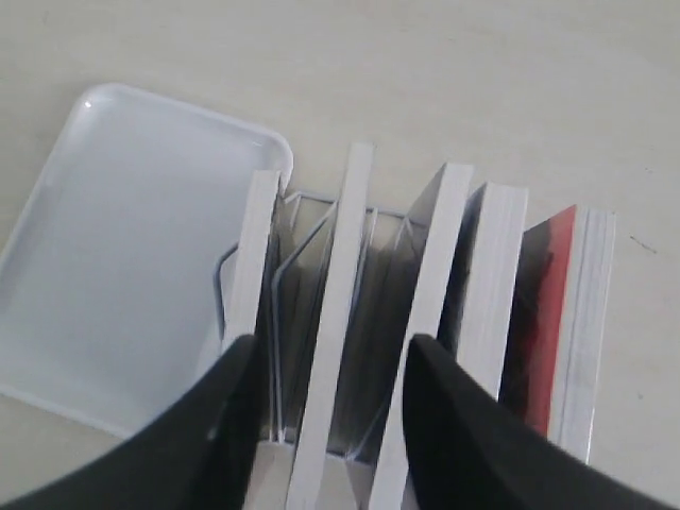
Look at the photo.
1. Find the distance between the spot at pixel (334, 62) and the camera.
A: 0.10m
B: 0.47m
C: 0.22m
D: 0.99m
B
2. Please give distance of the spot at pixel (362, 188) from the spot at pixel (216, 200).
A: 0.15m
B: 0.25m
B
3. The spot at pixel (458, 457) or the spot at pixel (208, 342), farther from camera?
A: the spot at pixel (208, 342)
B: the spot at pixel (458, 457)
A
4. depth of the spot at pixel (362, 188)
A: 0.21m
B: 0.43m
A
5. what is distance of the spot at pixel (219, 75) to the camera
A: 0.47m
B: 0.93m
A
